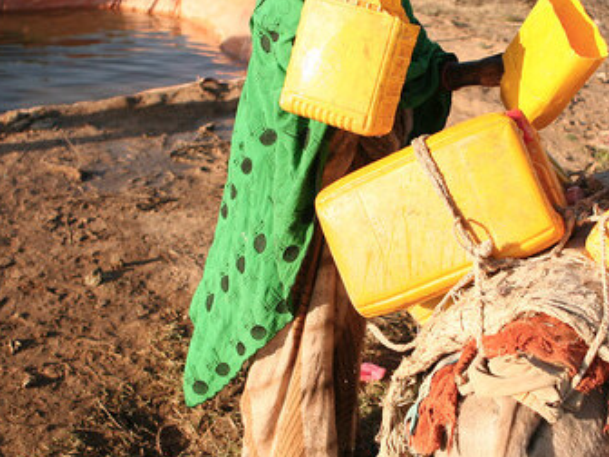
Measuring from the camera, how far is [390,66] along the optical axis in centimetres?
155

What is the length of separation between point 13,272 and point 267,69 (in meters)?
2.53

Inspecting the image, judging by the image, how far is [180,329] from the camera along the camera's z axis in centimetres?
351

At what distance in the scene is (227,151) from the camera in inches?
207

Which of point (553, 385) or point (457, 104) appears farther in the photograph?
point (457, 104)

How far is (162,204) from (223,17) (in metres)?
5.20

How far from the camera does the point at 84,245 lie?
165 inches

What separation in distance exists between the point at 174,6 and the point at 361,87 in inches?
360

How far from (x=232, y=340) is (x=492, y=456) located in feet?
3.39

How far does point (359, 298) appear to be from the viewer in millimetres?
1739

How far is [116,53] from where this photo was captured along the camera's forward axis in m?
8.51

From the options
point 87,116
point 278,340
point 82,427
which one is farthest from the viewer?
point 87,116

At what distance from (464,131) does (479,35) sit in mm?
6337

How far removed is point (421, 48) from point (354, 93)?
0.51 meters

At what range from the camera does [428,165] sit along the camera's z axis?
5.20 ft

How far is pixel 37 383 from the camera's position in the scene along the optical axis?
322 cm

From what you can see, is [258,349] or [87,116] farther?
[87,116]

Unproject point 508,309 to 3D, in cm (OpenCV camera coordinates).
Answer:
(41, 16, 151)

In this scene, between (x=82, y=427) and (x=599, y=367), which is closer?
(x=599, y=367)

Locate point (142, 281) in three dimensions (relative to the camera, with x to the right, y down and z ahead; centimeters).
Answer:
(-79, 26, 389)

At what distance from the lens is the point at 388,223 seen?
167cm

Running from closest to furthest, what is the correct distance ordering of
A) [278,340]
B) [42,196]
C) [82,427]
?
1. [278,340]
2. [82,427]
3. [42,196]

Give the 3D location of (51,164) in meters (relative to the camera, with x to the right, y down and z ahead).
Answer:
(-1.60, -0.42, 5.06)
